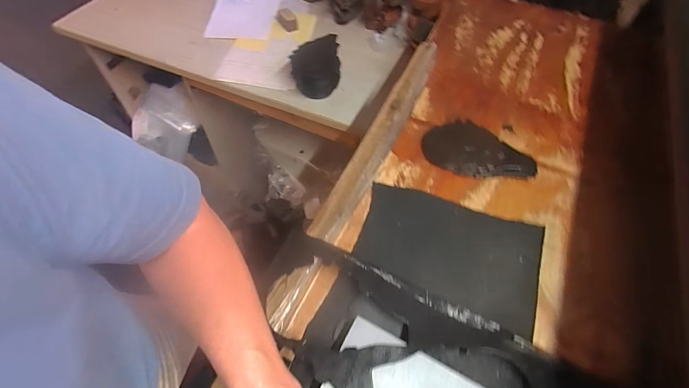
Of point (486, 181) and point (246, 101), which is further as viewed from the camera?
point (246, 101)

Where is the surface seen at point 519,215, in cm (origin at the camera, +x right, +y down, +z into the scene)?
(24.0, 2.9, 47.4)

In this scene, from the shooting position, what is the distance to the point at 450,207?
0.48m

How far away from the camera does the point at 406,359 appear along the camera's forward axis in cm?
34.6

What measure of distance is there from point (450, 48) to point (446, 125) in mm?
229

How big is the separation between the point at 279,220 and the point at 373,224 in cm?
95.5

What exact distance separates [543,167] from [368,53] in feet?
2.14

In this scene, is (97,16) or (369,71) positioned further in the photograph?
(97,16)

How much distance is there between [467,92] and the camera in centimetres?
62.1

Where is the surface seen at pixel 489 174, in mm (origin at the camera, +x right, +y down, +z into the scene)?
(213, -29, 506)

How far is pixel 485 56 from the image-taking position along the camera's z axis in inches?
26.56

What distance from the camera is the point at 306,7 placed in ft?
3.73

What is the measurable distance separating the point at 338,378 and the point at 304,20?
3.377 ft

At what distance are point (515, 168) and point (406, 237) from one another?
0.20 metres

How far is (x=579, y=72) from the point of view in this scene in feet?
2.16

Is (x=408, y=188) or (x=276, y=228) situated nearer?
(x=408, y=188)

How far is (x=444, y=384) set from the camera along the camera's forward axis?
336 millimetres

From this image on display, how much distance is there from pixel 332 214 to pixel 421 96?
0.30 meters

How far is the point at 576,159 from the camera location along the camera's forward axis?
20.97 inches

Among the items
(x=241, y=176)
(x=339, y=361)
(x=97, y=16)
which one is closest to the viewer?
(x=339, y=361)

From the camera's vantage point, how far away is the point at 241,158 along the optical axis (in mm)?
1503

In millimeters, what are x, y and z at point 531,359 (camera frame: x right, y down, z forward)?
(196, 173, 360)

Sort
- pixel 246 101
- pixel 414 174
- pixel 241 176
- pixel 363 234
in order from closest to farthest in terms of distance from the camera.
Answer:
pixel 363 234
pixel 414 174
pixel 246 101
pixel 241 176
